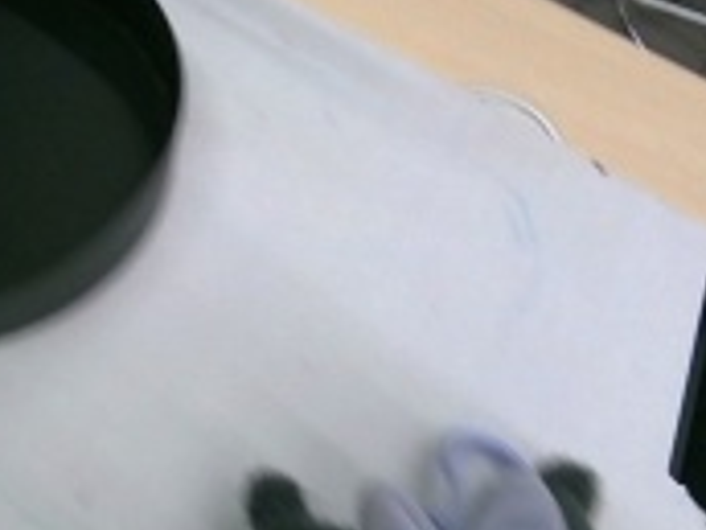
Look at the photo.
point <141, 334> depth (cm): 25.7
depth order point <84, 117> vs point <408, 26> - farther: point <408, 26>
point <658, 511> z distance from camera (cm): 27.2
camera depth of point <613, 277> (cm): 30.8
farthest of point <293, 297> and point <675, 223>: point <675, 223>
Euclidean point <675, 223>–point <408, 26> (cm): 12.4
